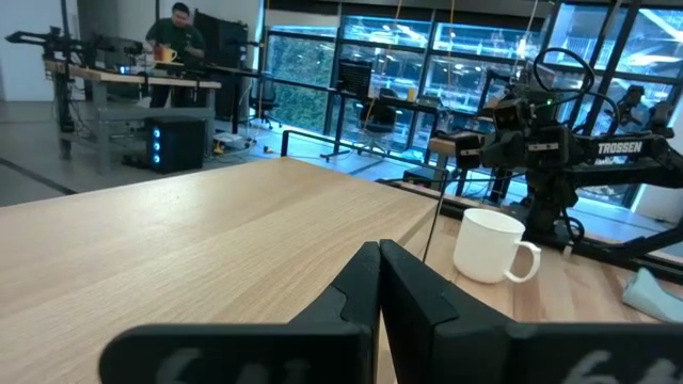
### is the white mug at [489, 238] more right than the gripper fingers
yes

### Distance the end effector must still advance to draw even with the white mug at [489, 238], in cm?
34.0

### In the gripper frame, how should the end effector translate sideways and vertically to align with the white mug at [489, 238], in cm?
19.2 to the right, 16.7 down

